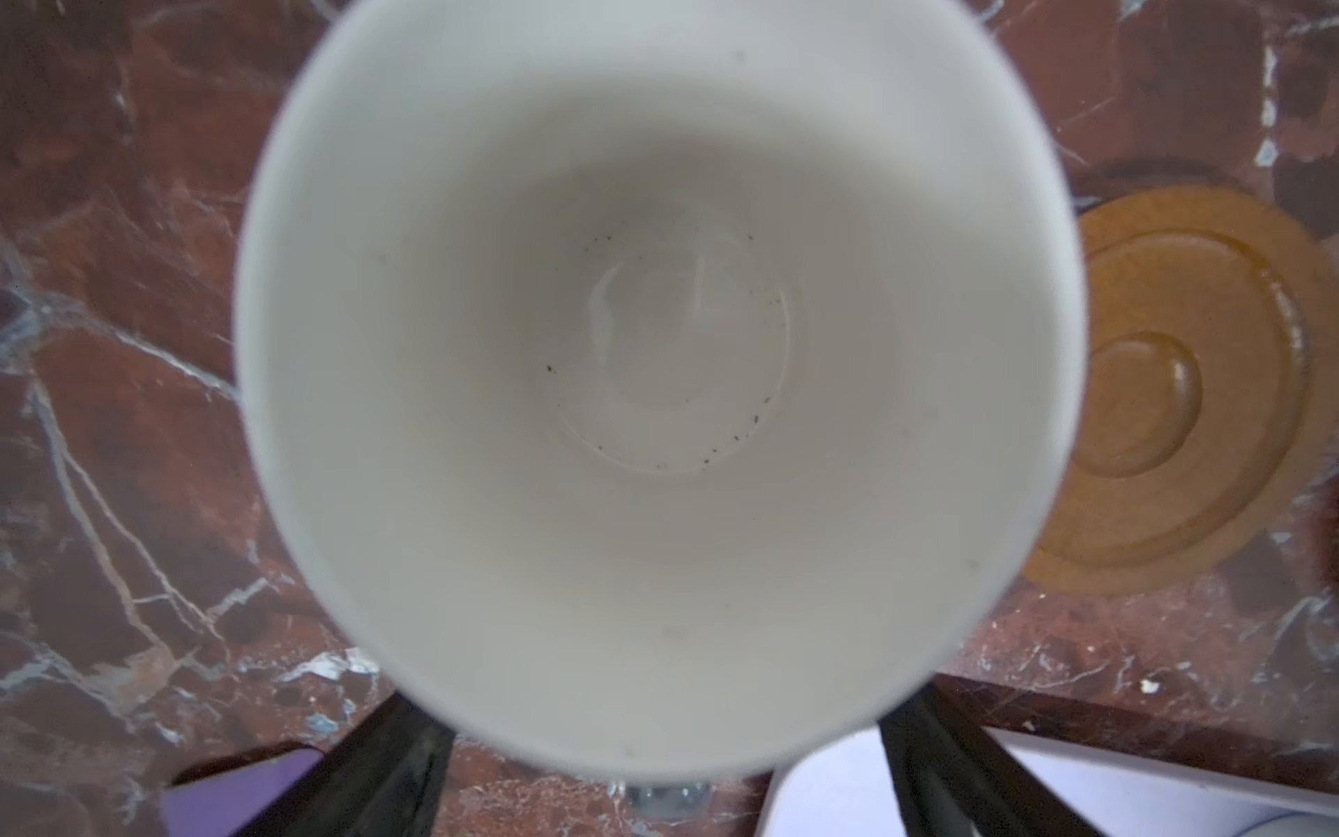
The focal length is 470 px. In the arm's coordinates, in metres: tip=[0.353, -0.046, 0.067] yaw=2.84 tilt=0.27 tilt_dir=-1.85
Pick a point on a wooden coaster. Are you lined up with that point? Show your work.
Wooden coaster: at (1211, 405)
Where the gripper would land: (664, 545)
Gap right in the picture ≈ 0.158 m
Gap up in the picture ≈ 0.045 m
Picture right, in the arm's axes = (cos(yaw), sin(yaw)) = (cos(2.84), sin(2.84)) = (-0.955, 0.297)
Picture up, in the arm's axes = (-sin(yaw), cos(yaw)) = (-0.297, -0.955)
Move = gap right × picture right + gap up × picture up = 0.158 × (-0.955, 0.297) + 0.045 × (-0.297, -0.955) = (-0.164, 0.004) m
Goal = tip + move = (0.353, -0.046) + (-0.164, 0.004) = (0.189, -0.042) m
Length of the move = √((-0.164)² + 0.004²) = 0.164 m
Lined up (within 0.02 m)? 0.164 ≥ 0.02, so no
